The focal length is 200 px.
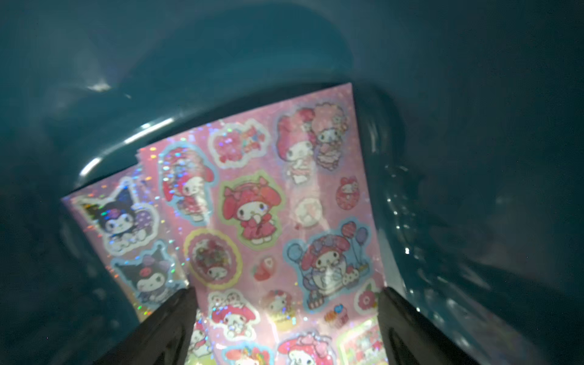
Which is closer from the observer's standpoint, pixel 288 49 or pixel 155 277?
pixel 288 49

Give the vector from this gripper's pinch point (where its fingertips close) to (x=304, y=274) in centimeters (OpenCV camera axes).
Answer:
(0.8, -1.2, -0.6)

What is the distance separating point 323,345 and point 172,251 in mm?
80

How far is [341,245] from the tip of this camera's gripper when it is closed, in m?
0.035

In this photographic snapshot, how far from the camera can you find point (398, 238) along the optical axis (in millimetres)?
89

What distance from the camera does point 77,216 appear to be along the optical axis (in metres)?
0.083

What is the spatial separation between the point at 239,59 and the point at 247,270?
7.8 cm

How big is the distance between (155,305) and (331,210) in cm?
9.0

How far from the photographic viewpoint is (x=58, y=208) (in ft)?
0.245

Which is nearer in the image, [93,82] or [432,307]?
[93,82]

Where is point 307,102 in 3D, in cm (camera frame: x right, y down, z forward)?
(0.8, -2.8, 7.6)

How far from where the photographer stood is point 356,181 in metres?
0.086

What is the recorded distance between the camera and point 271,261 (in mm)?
89

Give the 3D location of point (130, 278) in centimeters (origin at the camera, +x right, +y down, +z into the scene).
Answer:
(-7.0, 4.1, 9.1)

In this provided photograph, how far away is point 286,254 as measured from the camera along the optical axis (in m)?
0.088

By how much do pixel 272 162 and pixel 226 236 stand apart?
0.116ft

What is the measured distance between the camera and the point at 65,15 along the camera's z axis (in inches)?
2.41

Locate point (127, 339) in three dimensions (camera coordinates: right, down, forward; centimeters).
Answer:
(-5.0, 4.6, 6.4)

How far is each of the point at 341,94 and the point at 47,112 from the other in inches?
3.95

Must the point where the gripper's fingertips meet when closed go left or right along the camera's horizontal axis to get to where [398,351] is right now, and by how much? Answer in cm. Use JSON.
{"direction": "right", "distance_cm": 4.4}

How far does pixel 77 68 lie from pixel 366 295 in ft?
0.450

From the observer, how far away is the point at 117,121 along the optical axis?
7.6cm

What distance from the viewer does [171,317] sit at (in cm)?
7.6
